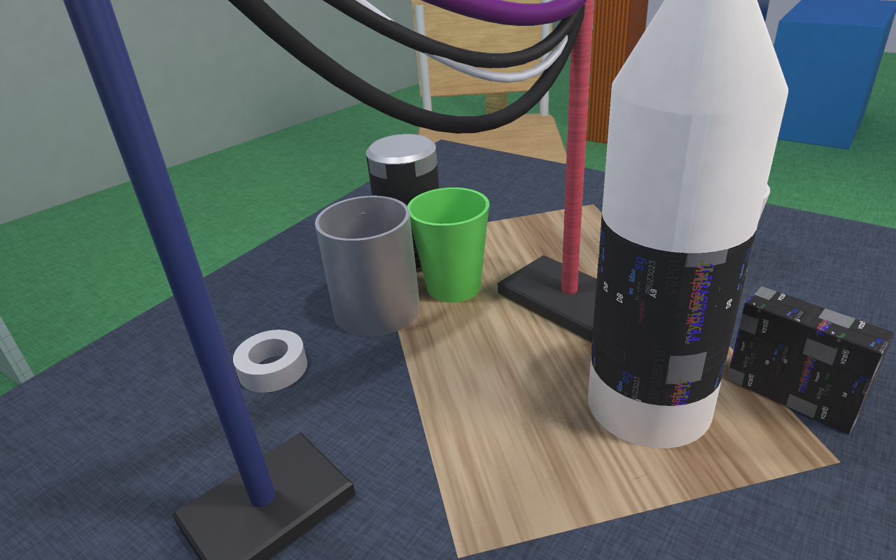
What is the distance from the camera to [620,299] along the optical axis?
15.09 inches

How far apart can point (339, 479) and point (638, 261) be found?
231mm

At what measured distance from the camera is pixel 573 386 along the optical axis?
48.4 centimetres

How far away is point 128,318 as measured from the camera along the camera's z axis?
206.5 cm

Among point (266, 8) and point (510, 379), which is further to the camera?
point (510, 379)

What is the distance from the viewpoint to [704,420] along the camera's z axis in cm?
42.6

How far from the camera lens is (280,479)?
1.343 ft

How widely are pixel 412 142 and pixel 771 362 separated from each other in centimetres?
35.5

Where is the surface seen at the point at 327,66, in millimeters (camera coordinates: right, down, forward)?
(-59, -106, 312)

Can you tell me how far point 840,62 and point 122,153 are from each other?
3.082 metres

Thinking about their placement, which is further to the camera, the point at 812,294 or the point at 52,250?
the point at 52,250

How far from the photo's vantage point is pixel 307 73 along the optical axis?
3474 mm

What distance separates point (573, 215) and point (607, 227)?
14.3 centimetres

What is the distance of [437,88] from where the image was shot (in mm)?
2032

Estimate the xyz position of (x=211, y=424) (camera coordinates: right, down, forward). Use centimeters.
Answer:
(-17.9, 10.9, 47.6)

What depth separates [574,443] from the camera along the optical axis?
1.435 feet

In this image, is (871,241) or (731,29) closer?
(731,29)
